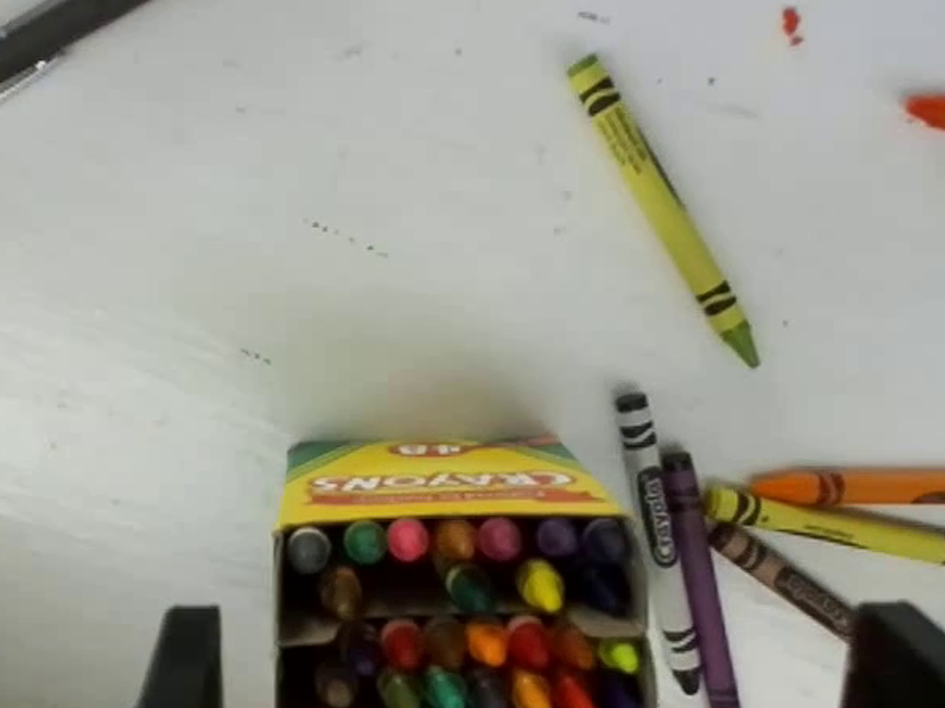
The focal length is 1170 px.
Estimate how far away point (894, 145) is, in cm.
29.2
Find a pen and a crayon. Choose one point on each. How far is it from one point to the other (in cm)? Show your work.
Pen: at (11, 56), depth ~ 28.8 cm
Crayon: at (619, 131), depth ~ 28.7 cm
Offset across the image ~ 15.1 cm
Depth offset = 28.8 - 28.7 = 0.1 cm
Distance = sqrt(offset across the image**2 + depth offset**2) = sqrt(15.1**2 + 0.1**2) = 15.1 cm
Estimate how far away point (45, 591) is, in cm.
32.8
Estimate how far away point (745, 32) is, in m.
0.286
